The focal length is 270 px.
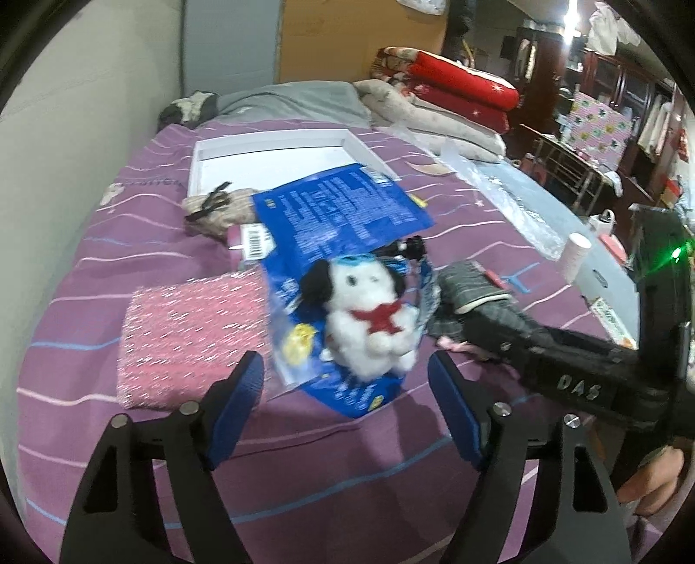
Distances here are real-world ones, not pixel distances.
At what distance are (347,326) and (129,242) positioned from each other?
23.3 cm

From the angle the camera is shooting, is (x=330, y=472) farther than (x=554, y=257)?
No

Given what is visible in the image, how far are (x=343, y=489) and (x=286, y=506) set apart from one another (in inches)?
1.09

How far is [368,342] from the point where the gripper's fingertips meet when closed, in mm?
14

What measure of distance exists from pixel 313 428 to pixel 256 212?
17.2 centimetres

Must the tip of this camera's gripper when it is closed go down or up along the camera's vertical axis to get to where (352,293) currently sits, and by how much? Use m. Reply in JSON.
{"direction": "up", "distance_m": 0.031}

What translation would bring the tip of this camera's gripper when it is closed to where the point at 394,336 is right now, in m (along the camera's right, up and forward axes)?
(0.025, 0.010, 0.001)

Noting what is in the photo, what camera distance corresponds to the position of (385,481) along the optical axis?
98mm

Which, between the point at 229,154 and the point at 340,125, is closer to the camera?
the point at 229,154

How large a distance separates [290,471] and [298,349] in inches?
2.65

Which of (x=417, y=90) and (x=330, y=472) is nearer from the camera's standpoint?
(x=330, y=472)

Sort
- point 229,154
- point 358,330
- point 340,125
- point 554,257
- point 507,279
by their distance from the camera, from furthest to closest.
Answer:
point 340,125, point 554,257, point 229,154, point 507,279, point 358,330

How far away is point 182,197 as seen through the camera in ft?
0.907

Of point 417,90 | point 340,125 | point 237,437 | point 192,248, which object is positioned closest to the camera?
point 237,437

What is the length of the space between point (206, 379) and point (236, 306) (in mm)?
44

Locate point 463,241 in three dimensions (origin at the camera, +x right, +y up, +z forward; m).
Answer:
(0.135, 0.051, 0.280)

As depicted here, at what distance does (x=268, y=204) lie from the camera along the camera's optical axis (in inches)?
8.16

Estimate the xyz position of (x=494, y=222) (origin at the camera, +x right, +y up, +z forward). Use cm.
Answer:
(19.6, 8.4, 30.2)

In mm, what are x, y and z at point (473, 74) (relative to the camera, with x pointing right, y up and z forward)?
(442, 729, 618)

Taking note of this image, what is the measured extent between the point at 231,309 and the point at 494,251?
26.9cm

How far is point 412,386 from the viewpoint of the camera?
0.483ft

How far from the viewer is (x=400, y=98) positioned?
69.5 cm

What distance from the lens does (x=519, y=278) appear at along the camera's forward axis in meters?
0.245

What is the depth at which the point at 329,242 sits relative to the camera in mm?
189

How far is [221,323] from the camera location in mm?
133

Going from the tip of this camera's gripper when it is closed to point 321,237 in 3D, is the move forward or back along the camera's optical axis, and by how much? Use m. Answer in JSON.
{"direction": "forward", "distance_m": 0.059}

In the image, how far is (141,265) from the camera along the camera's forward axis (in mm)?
180
